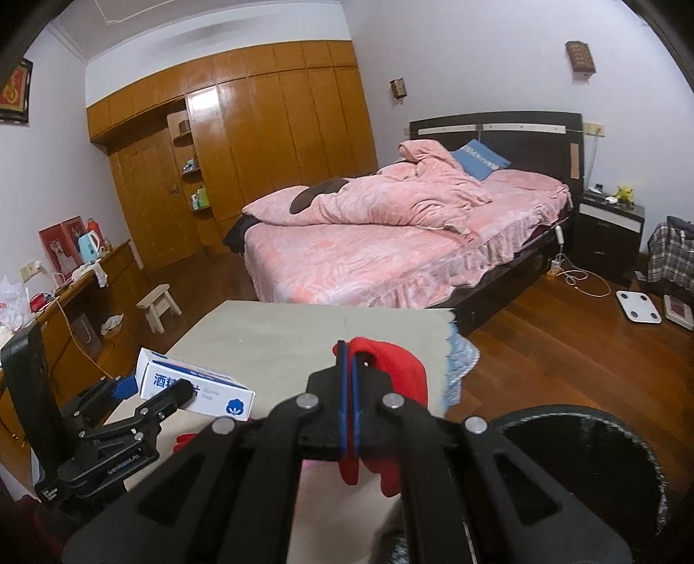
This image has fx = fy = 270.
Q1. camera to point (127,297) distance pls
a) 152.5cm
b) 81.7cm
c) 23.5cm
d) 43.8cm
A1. a

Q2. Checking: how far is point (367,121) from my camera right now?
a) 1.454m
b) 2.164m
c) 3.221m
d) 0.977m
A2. c

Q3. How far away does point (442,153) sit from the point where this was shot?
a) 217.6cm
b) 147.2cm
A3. b

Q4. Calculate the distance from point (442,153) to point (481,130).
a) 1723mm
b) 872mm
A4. b

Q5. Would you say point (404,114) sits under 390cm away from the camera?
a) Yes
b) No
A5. a

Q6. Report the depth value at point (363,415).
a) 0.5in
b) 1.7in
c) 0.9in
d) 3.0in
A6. d

